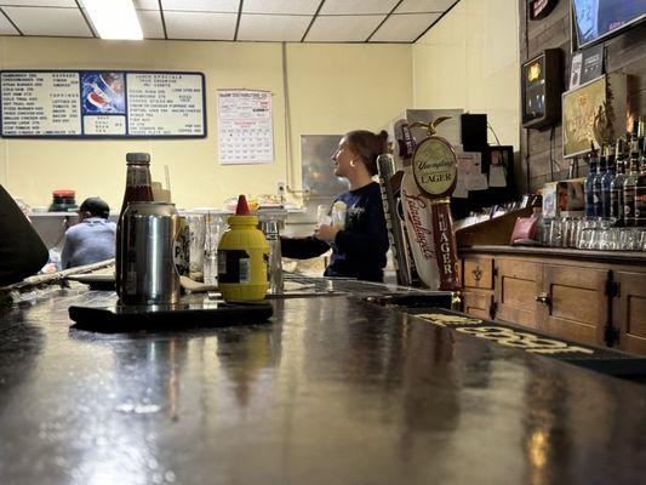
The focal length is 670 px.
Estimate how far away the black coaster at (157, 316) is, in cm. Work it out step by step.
Opposite edges: (68, 317), (273, 313)
Actual span ≈ 28.6 cm
Span in the image = sqrt((273 - 68)^2 + (317 - 313)^2) = 205 px
Depth = focal length * actual span / span in the image = 670 * 28.6 / 205 = 93.5 cm
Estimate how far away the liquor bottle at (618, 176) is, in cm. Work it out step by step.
Opposite edges: (619, 139), (616, 223)
Actual span ≈ 33.8 cm
Span in the image = sqrt((619 - 616)^2 + (223 - 139)^2) = 84 px
Depth = focal length * actual span / span in the image = 670 * 33.8 / 84 = 269.6 cm
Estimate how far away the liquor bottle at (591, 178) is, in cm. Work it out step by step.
Opposite edges: (592, 149), (588, 217)
Actual span ≈ 30.0 cm
Span in the image = sqrt((592 - 588)^2 + (217 - 149)^2) = 68 px
Depth = focal length * actual span / span in the image = 670 * 30.0 / 68 = 295.6 cm
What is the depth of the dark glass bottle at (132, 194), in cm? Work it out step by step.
Opposite edges: (138, 152), (120, 298)
Actual span ≈ 28.2 cm
Span in the image = sqrt((138 - 120)^2 + (298 - 152)^2) = 147 px
Depth = focal length * actual span / span in the image = 670 * 28.2 / 147 = 128.5 cm
